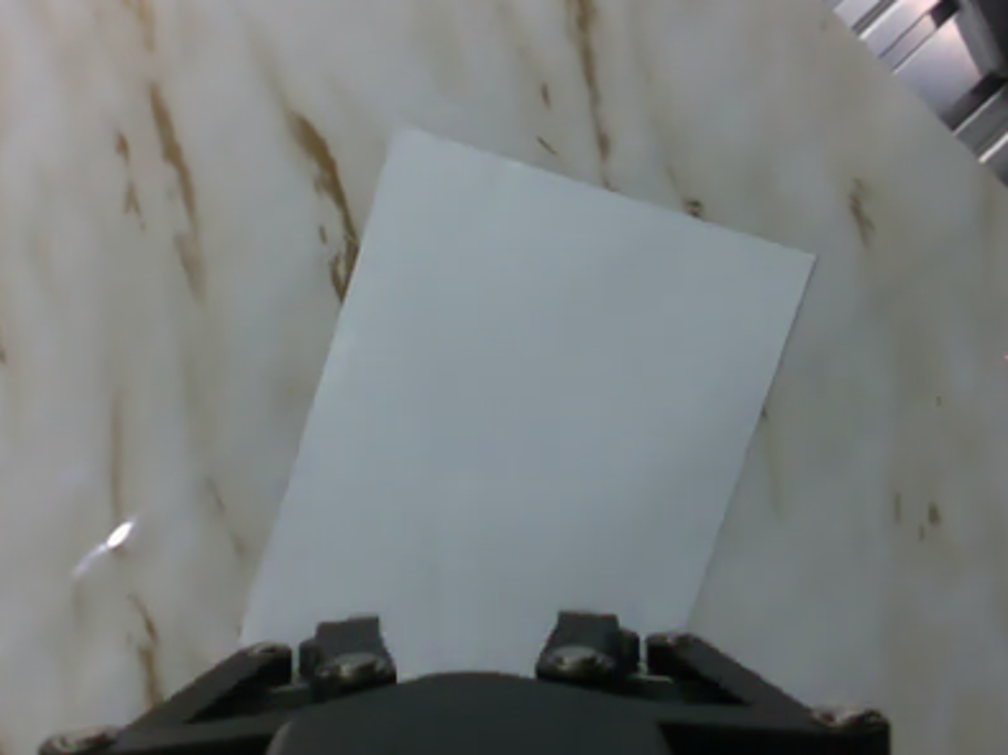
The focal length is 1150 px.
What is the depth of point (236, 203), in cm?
56.7
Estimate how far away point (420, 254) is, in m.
0.561
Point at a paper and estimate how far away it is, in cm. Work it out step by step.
Position in the image: (566, 321)
Opposite edges: (320, 382), (725, 509)
Size in the image = √((725 - 320)² + (509 - 382)²) = 424 px
Actual size ≈ 20.7 cm
Depth = focal length · actual size / size in the image = 1150 · 20.7 / 424 = 56.1 cm
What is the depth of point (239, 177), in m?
0.566
